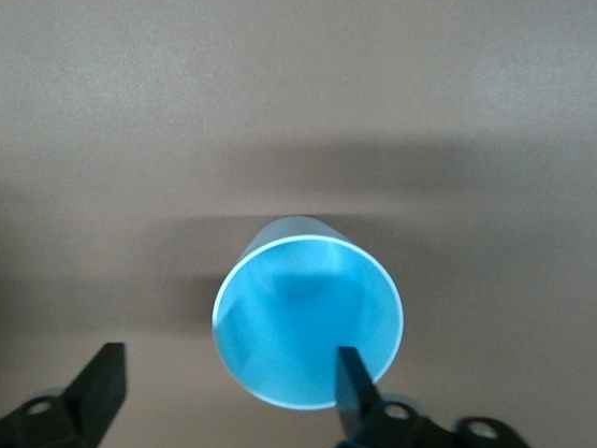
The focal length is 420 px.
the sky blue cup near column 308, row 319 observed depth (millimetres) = 237
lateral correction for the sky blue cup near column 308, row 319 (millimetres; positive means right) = +40
